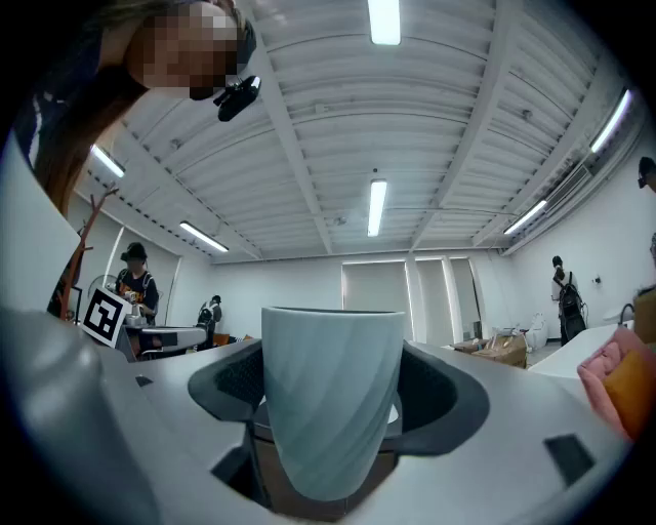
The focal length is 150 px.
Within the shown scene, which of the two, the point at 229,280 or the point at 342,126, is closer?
the point at 342,126

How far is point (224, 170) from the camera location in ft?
6.153

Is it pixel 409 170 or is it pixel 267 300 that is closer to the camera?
pixel 409 170

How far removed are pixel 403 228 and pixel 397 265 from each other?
1165mm

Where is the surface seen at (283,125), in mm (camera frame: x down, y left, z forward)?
(-1396, 472, 1252)

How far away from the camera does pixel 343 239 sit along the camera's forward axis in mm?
3805

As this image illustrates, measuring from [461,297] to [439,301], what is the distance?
721mm

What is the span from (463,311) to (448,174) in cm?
352.0

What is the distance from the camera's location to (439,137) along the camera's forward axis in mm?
1384

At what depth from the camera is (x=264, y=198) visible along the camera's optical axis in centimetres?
248.7

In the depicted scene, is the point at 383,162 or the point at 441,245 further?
the point at 441,245

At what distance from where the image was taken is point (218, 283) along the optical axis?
452.0 cm

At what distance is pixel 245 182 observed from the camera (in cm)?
212.5

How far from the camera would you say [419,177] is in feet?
6.594

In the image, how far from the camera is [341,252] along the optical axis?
4030 millimetres

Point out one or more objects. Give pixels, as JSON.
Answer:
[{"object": "cup", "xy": [330, 395]}]

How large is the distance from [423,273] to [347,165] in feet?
11.182

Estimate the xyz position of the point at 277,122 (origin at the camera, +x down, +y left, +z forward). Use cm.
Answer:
(-136.0, 51.0, 117.0)
